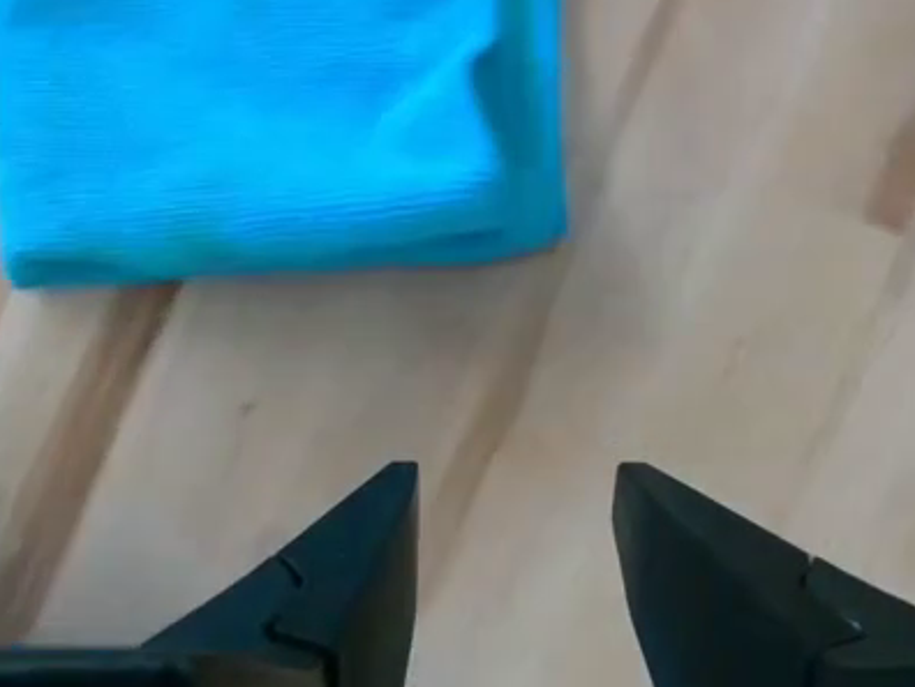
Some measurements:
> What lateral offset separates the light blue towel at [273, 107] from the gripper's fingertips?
5.9 cm to the left.
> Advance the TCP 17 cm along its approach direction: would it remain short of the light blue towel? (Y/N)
N.
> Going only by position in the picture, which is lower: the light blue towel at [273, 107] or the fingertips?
The fingertips.
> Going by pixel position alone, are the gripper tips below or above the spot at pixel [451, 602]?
Above.
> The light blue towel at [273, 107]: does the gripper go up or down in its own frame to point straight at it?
Up.
